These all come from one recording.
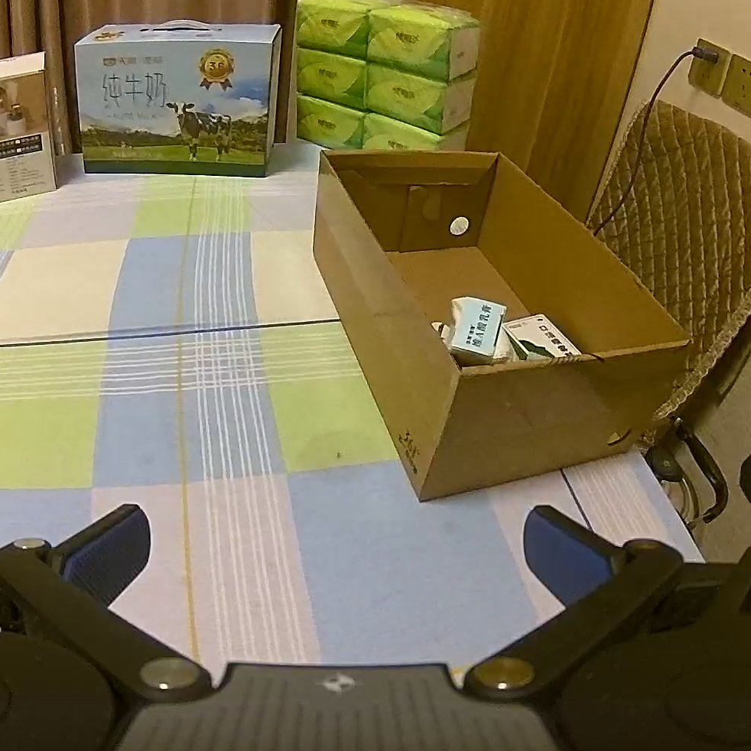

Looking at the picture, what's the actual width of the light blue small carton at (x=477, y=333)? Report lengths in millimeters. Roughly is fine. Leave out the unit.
31
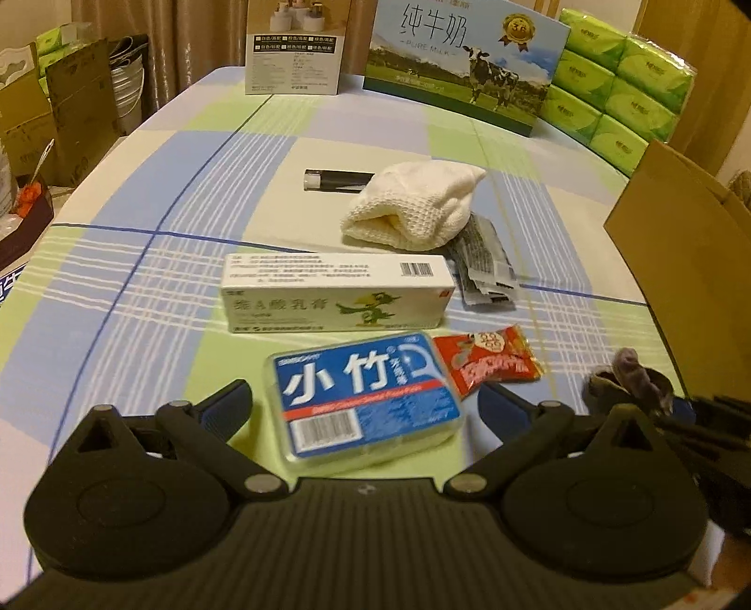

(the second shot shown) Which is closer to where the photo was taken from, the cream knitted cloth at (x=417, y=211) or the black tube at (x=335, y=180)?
cream knitted cloth
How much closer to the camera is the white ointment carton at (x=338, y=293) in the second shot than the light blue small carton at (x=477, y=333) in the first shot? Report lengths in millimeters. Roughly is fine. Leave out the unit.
154
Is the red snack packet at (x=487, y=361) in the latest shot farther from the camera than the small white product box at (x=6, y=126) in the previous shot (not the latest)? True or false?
False
